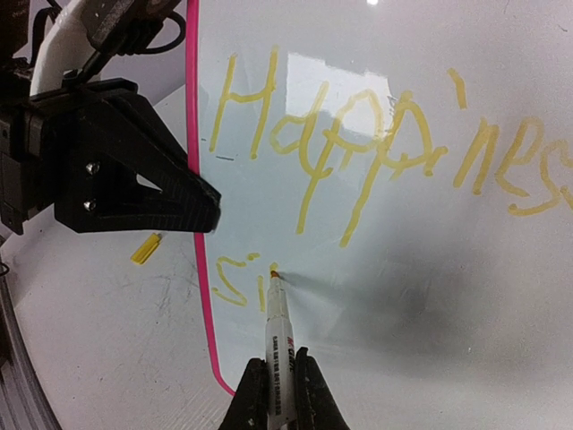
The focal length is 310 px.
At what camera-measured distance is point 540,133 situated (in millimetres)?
78

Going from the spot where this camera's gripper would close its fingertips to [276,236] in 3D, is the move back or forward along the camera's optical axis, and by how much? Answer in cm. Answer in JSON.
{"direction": "forward", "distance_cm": 4.4}

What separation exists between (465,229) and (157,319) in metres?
0.282

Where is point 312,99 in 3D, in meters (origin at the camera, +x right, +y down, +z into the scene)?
(0.012, -0.043, 0.110)

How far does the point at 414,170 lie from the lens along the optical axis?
10.3 cm

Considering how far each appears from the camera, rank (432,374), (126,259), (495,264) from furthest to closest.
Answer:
(126,259), (432,374), (495,264)

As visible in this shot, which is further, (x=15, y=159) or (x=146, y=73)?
(x=146, y=73)

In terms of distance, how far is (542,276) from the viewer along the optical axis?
92mm

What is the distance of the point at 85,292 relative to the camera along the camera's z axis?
315 millimetres

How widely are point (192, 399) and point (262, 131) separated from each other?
23.3cm

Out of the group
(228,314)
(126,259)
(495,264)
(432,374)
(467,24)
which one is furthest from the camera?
(126,259)

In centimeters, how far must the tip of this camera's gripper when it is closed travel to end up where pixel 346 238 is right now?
5.7

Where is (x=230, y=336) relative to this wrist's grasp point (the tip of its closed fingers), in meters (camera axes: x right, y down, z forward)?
(-0.032, 0.023, 0.083)

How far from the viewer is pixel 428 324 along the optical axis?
12.1cm

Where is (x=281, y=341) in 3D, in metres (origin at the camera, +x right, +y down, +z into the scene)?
(0.000, 0.041, 0.095)

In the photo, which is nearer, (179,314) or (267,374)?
(267,374)

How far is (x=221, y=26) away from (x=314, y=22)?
0.132 feet

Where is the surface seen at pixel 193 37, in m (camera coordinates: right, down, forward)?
(-0.037, -0.076, 0.114)

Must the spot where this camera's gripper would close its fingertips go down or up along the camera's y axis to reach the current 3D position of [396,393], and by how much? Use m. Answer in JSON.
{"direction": "down", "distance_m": 0.047}

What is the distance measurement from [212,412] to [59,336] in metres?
0.215

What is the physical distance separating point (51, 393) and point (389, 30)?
0.423m

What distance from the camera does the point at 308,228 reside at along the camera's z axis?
130 mm

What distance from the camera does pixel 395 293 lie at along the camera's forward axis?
123 mm

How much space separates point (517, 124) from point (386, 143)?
0.162ft

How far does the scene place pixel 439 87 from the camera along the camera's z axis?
0.089 m

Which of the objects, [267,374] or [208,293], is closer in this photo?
[267,374]

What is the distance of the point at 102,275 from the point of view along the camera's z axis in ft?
1.070
